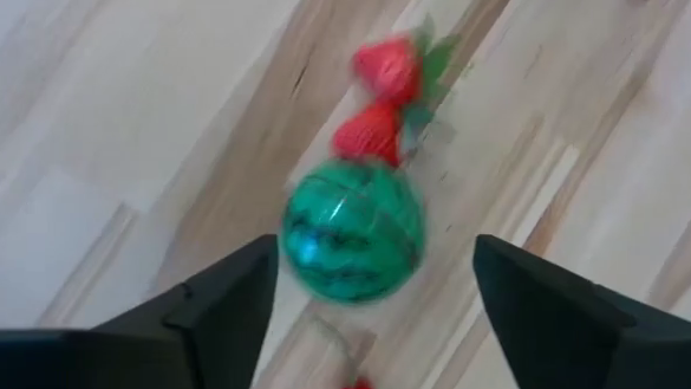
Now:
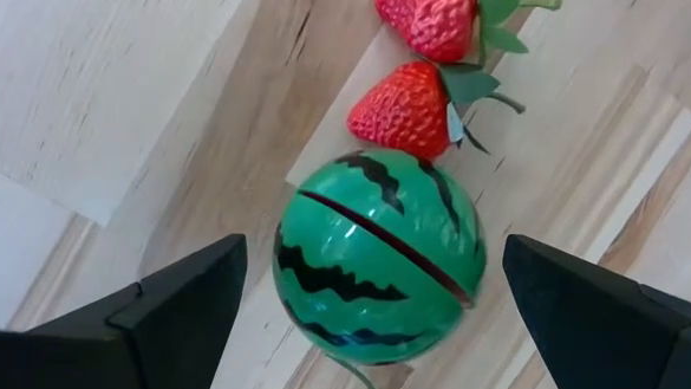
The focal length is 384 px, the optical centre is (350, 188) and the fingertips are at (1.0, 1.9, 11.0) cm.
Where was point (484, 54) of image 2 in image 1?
[428, 98]
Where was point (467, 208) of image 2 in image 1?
[414, 205]
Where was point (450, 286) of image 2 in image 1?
[402, 249]
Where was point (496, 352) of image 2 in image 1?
[441, 329]
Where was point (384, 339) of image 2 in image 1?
[359, 274]
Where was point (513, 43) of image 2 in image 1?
[445, 91]
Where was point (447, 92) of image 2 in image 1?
[400, 122]
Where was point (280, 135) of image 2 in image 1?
[283, 149]
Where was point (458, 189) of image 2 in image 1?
[410, 191]
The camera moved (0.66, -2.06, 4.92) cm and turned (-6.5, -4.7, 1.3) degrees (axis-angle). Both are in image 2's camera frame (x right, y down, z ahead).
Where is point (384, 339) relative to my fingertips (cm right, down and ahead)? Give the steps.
Match in image 1: (359, 274)
Lens distortion: small
With the camera's turn undone = (359, 274) rotated by (6.5, 4.7, -1.3) degrees = (392, 229)
Shift in y = 229 - 339 = -110 px
Pixels from centre = 229 - 188 = 41 px
Depth = (focal length × move down - pixels from centre × move ahead) / shift = (384 × (-2.06) - 41 × 4.92) / (-110) = (-791.04 - 201.72) / (-110) = -992.76 / (-110) = 9.0 cm
Right of the camera = (x - centre x) × depth / focal length = (384 - 350) × 9.0 / 384 = 0.8 cm
Down from the camera = (y - centre y) × depth / focal length = (339 - 188) × 9.0 / 384 = 3.5 cm
Offset = (right, down, depth) - fingertips = (0.8, 3.5, 9.0) - (1.0, 1.9, 11.0) = (-0.2, 1.6, -2.0) cm
Would the fingertips close on that exact spot? yes
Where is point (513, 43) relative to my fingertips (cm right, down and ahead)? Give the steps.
Match in image 1: (445, 91)
Lens distortion: small
With the camera's turn undone = (445, 91) rotated by (6.5, 4.7, -1.3) degrees = (481, 37)
Shift in x = 481 - 513 = -32 px
Pixels from centre = 481 - 350 = 131 px
Depth = (focal length × move right - pixels from centre × move ahead) / shift = (384 × 0.66 - 131 × 4.92) / (-32) = (253.44 - 644.52) / (-32) = -391.08 / (-32) = 12.2 cm
Right of the camera = (x - centre x) × depth / focal length = (513 - 350) × 12.2 / 384 = 5.2 cm
Down from the camera = (y - centre y) × depth / focal length = (43 - 188) × 12.2 / 384 = -4.6 cm
Offset = (right, down, depth) - fingertips = (5.2, -4.6, 12.2) - (1.0, 1.9, 11.0) = (4.2, -6.5, 1.2) cm
Would the fingertips close on that exact spot? no
